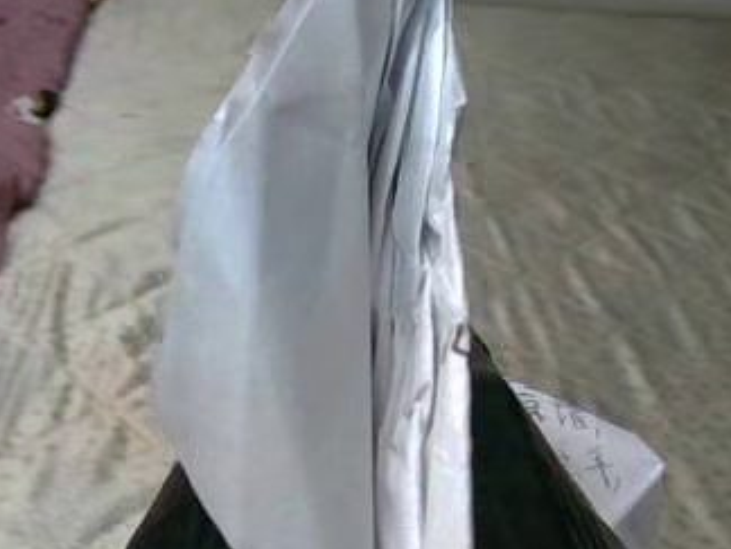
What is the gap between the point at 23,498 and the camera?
1.824 ft

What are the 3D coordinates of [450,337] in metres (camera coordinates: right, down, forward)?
(0.006, 0.005, 0.071)

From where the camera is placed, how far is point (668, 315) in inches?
32.40

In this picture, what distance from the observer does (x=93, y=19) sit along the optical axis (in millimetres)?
1224

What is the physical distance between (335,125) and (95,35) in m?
1.20

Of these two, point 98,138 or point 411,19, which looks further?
point 98,138

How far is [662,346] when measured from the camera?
783mm

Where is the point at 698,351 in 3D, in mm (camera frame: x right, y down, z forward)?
(271, 64, 785)

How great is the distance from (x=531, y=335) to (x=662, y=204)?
0.31 m

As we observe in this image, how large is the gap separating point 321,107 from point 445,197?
0.01 meters

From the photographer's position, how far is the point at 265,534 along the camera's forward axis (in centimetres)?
6.1

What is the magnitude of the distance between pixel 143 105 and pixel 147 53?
0.525 ft

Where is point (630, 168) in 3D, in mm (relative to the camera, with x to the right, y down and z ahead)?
(289, -117, 1052)

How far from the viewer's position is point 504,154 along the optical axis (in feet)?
3.40

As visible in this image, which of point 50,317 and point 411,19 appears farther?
point 50,317

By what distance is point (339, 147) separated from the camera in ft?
0.24

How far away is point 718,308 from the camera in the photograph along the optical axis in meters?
0.84

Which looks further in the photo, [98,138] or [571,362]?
[98,138]

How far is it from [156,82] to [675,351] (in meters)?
0.66

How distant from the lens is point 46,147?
0.90 m

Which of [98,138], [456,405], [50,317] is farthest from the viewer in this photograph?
[98,138]

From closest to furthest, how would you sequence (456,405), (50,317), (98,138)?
1. (456,405)
2. (50,317)
3. (98,138)

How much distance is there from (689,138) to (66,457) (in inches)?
33.46
